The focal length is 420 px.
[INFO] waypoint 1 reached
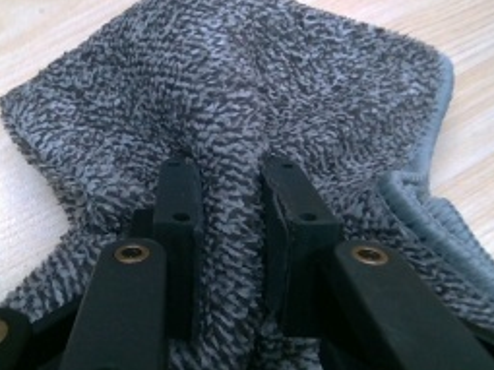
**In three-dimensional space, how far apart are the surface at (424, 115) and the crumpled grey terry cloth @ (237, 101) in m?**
About 0.055 metres.

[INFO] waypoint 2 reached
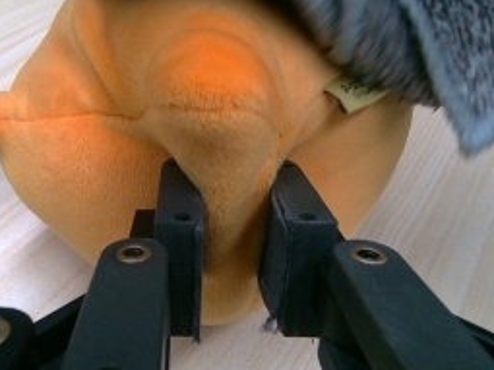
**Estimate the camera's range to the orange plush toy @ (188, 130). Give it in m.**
0.075 metres.

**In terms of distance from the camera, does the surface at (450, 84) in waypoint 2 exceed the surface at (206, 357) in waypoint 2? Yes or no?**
No.

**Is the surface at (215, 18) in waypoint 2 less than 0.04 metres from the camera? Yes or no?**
No.

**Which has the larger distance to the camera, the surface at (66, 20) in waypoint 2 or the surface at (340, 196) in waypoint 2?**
The surface at (340, 196) in waypoint 2 is deeper.

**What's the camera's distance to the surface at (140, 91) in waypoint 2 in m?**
I'd estimate 0.086 metres.

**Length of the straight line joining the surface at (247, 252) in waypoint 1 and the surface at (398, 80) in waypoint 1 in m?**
That's roughly 0.072 metres.

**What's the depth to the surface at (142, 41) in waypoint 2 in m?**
About 0.086 metres.

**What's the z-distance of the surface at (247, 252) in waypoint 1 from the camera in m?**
It's 0.087 metres away.

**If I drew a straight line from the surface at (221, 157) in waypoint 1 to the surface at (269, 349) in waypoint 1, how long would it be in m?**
Straight line: 0.041 metres.

